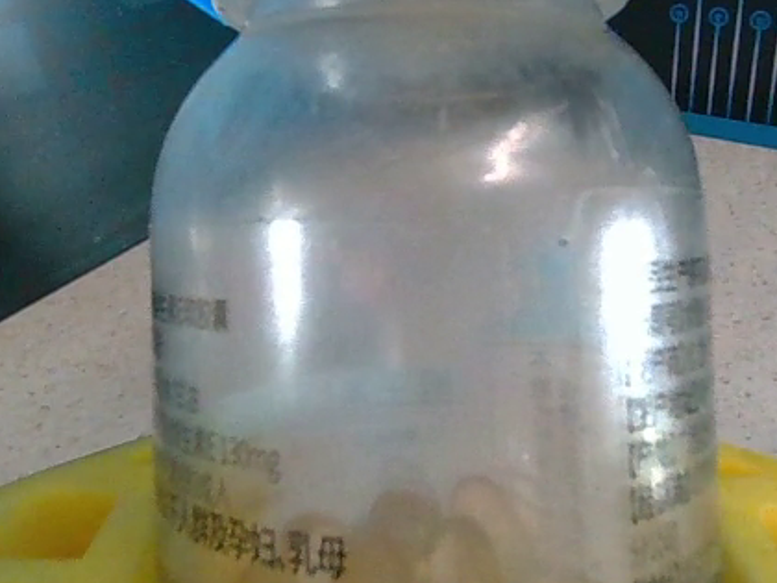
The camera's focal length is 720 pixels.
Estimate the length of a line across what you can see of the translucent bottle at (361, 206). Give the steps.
Actual span: about 4.8 cm
Opposite edges: (152, 212), (702, 198)
Span in pixels = sqrt((702 - 152)^2 + (212 - 198)^2) = 550 px
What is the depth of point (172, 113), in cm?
58.0
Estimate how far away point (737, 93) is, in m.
0.674
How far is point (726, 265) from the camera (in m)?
0.476
